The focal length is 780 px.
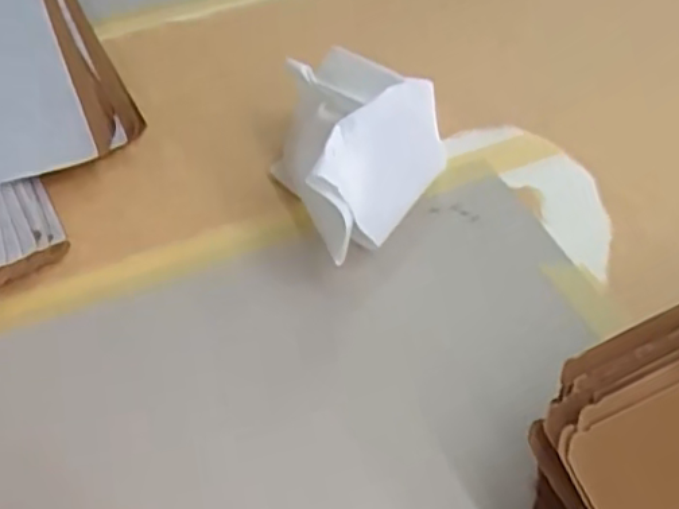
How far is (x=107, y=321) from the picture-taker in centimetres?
29.9

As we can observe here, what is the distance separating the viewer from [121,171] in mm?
353

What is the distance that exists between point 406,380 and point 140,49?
22.7cm

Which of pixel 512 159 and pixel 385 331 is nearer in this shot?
pixel 385 331

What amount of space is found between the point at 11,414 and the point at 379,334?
0.14 meters

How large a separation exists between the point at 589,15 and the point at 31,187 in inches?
16.02

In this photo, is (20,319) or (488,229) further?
(488,229)

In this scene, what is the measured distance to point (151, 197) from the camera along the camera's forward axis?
34.5 cm

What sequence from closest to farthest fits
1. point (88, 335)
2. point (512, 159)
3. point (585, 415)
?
point (585, 415), point (88, 335), point (512, 159)

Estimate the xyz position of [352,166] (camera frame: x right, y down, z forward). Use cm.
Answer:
(0.5, -3.5, 31.0)

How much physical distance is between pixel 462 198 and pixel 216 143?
0.12 meters

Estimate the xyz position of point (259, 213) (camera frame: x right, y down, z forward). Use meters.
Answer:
(-0.035, -0.018, 0.343)

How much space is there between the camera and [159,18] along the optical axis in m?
0.42

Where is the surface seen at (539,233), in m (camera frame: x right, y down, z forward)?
(0.086, -0.009, 0.339)

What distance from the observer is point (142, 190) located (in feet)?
1.14

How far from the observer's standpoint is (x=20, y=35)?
37.8 centimetres

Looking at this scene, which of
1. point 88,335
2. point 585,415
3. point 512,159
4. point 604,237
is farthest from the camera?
point 512,159

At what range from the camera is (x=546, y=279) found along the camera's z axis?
1.073ft

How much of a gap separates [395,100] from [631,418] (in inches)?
6.22

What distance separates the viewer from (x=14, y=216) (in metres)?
0.32

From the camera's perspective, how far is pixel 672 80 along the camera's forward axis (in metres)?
0.63

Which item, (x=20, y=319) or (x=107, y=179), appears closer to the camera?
(x=20, y=319)

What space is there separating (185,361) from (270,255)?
5.7 cm
